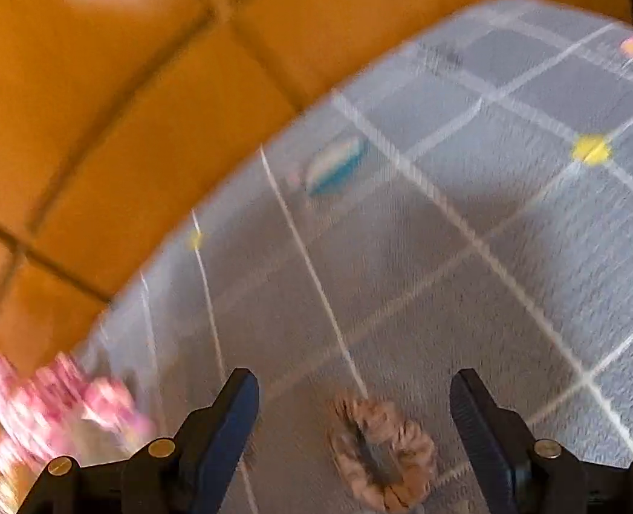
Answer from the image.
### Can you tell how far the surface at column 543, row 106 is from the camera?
It's about 0.231m away.

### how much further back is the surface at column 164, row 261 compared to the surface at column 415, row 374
The surface at column 164, row 261 is farther by 0.238m.

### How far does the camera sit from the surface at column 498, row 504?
Maybe 0.060m.

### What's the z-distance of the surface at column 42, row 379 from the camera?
Around 0.317m.

